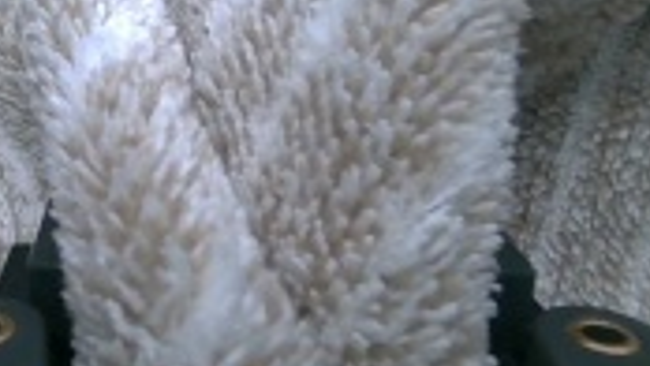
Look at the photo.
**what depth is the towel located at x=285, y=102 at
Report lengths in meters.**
That's 0.078 m.

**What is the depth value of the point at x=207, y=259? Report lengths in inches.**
The point at x=207, y=259 sits about 2.8 in away.

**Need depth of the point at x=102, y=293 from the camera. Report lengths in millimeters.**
Around 72 mm.

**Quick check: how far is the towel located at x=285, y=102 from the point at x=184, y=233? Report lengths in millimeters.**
About 16 mm.

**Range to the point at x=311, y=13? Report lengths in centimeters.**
I'd say 7.8 cm.

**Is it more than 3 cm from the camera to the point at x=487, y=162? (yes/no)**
yes

